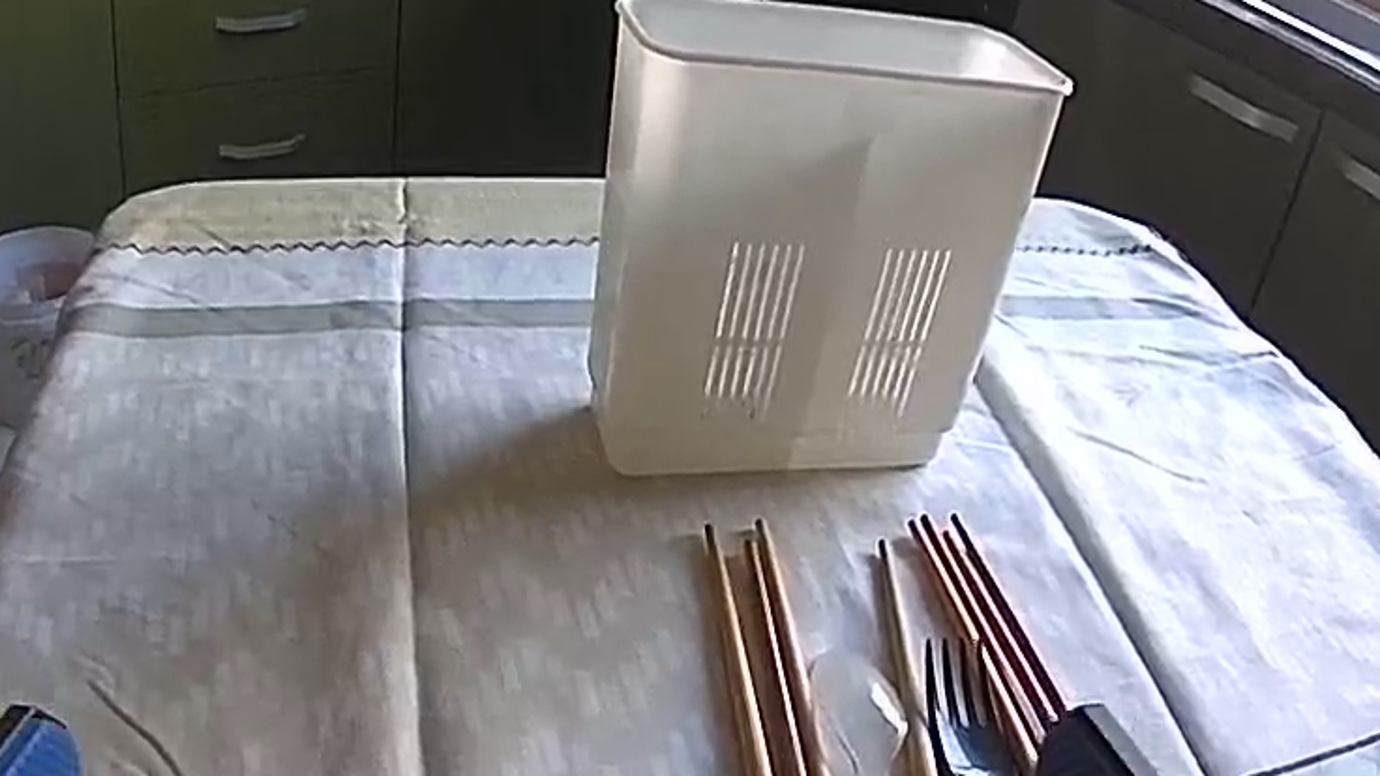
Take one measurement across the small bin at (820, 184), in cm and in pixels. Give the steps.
Real size ≈ 16.2 cm
Opposite edges: (808, 468), (847, 12)
Size in the image = √((847 - 808)² + (468 - 12)²) = 458 px
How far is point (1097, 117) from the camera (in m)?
1.094
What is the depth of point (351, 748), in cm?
30.2
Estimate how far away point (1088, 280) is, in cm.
57.4
